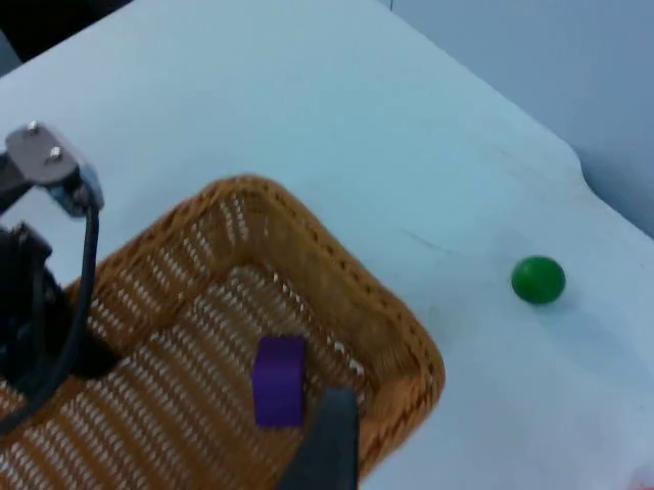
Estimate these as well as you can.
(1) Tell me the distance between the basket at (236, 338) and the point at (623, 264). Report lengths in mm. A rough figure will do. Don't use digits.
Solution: three hundred fifty-nine millimetres
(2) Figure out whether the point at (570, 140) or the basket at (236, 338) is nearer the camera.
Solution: the basket at (236, 338)
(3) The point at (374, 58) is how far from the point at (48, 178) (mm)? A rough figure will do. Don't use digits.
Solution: four hundred forty-seven millimetres
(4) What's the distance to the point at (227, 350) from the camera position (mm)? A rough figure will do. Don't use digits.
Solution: five hundred thirty-seven millimetres
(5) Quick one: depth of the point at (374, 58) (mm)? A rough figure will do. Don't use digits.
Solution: six hundred ninety-two millimetres
